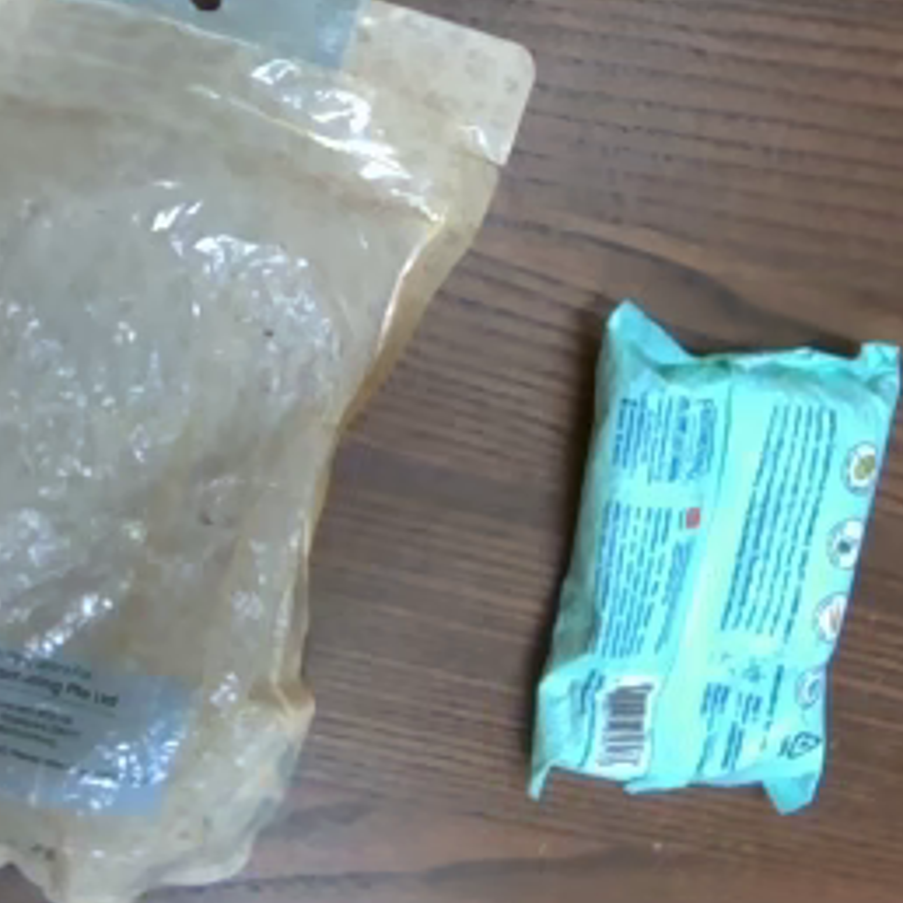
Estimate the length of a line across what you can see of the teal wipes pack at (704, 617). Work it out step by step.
Real size ≈ 11.5 cm
Edges: (674, 785), (752, 355)
Size in the image = √((752 − 674)² + (785 − 355)²) = 437 px
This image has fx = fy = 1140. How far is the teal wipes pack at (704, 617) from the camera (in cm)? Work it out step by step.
Distance = focal length × real size ÷ size in the image = 1140 × 11.5 ÷ 437 = 30.0 cm
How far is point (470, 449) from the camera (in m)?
0.296
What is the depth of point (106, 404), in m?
0.247
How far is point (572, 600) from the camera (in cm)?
28.6
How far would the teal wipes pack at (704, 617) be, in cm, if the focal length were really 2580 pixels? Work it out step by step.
Distance = focal length × real size ÷ size in the image = 2580 × 11.5 ÷ 437 = 67.9 cm
